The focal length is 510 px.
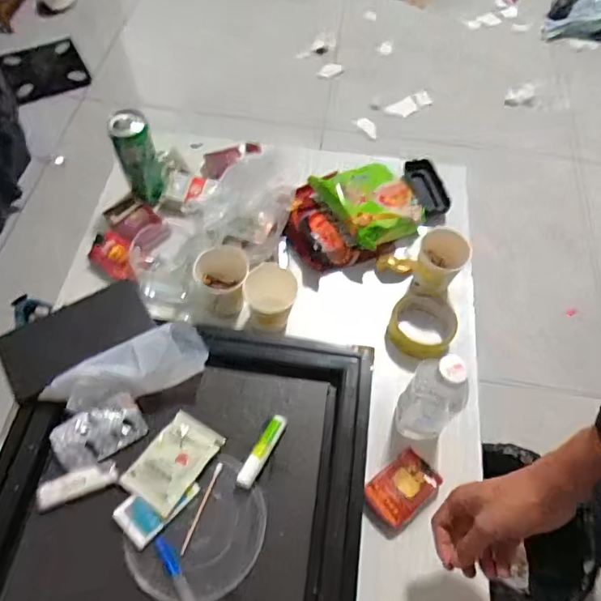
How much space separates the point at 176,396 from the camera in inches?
23.72

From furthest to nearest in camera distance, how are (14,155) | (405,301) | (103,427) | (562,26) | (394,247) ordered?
(562,26)
(14,155)
(394,247)
(405,301)
(103,427)

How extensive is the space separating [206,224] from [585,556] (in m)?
0.79

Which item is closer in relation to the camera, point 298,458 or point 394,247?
point 298,458

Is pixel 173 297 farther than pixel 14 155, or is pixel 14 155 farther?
pixel 14 155

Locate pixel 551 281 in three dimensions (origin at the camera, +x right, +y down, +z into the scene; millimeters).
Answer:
(755, -57, 1537)

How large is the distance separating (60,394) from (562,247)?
1459 millimetres

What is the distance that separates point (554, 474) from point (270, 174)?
54.1 cm

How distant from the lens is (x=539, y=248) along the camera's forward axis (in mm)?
1548

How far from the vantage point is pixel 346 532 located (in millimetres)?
547

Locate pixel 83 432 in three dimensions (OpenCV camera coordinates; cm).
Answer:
(-24.3, 14.8, 57.3)

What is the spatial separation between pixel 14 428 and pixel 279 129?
4.733ft

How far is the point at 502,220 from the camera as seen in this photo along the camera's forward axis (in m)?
1.53

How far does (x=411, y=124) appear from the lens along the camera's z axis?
5.466 ft

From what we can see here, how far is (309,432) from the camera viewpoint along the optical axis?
0.59 m

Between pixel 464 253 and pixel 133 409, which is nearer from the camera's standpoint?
pixel 133 409

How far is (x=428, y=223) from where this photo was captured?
0.80 meters

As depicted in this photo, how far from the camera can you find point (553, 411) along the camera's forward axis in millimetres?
1210

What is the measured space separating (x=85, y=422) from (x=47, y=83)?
5.500 feet

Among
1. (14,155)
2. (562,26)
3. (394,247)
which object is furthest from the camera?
(562,26)

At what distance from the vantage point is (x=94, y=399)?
575mm

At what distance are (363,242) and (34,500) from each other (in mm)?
510

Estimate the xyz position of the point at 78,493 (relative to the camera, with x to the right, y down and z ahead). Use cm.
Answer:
(-23.4, 20.4, 53.9)
